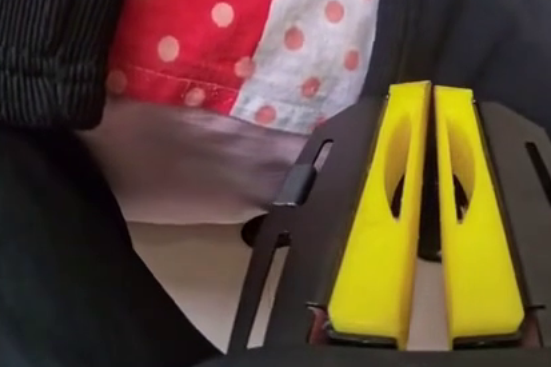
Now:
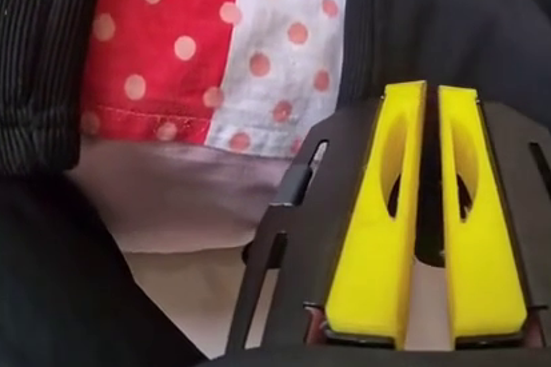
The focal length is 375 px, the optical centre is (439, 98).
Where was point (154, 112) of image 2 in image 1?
[184, 76]
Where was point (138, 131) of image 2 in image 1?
[165, 94]
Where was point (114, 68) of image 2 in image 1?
[148, 28]
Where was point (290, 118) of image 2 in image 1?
[317, 94]
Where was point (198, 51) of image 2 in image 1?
[235, 19]
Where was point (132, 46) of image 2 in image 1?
[169, 6]
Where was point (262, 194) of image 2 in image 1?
[275, 170]
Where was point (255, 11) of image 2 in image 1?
out of view
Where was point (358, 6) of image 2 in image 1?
out of view
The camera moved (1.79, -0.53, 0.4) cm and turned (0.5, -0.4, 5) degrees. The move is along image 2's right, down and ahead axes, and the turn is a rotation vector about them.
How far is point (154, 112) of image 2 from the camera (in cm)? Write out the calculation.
Same point in image 1: (184, 76)
Lens distortion: too large to triangulate
Depth ~ 15.2 cm
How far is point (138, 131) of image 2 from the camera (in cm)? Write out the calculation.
Same point in image 1: (165, 94)
Lens distortion: too large to triangulate
Depth ~ 14.8 cm
